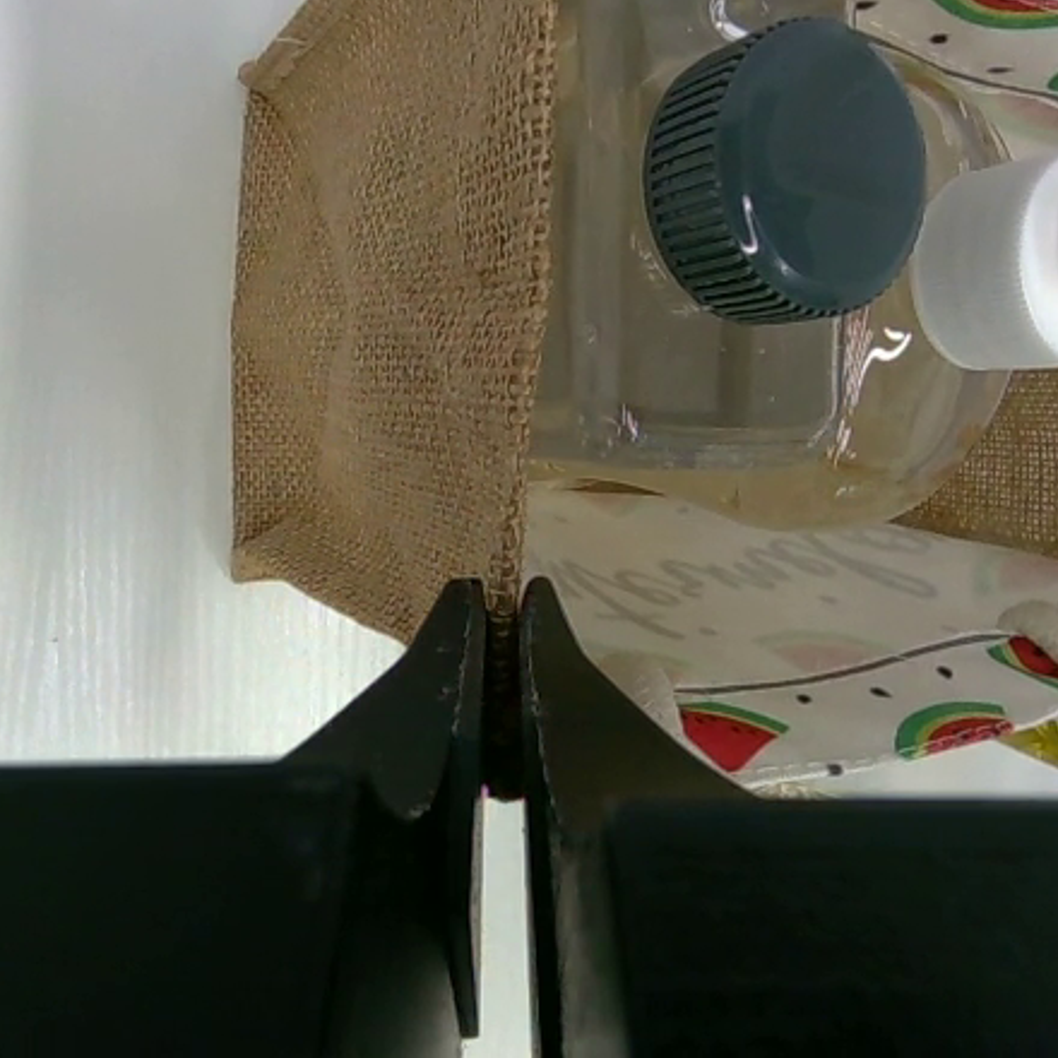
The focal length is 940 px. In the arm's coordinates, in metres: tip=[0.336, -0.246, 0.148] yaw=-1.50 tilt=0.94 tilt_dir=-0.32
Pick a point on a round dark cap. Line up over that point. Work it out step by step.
Round dark cap: at (782, 174)
Going straight down, the gripper lands at: (289, 538)
Offset right in the image ≈ 0.012 m
Offset up in the image ≈ 0.056 m
Image right, in the arm's axes = (cos(yaw), sin(yaw)) = (cos(-1.50), sin(-1.50)) = (0.071, -0.997)
Image up, in the arm's axes = (-sin(yaw), cos(yaw)) = (0.997, 0.071)
Move = offset right * image right + offset up * image up = 0.012 * (0.071, -0.997) + 0.056 * (0.997, 0.071) = (0.057, -0.008) m
Goal = tip + move = (0.336, -0.246) + (0.057, -0.008) = (0.393, -0.254) m
Length of the move = sqrt(0.057^2 + (-0.008)^2) = 0.058 m
Lined up already (within 0.02 m)? 0.058 >= 0.02, so no
